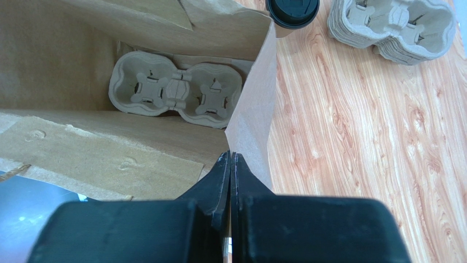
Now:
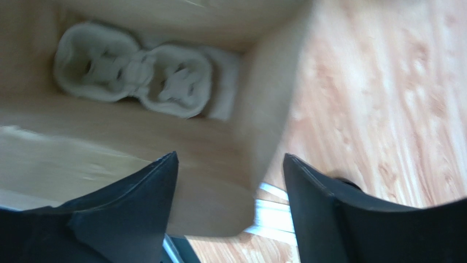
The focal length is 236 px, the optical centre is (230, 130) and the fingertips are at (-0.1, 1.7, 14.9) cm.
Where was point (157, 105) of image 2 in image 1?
[193, 117]
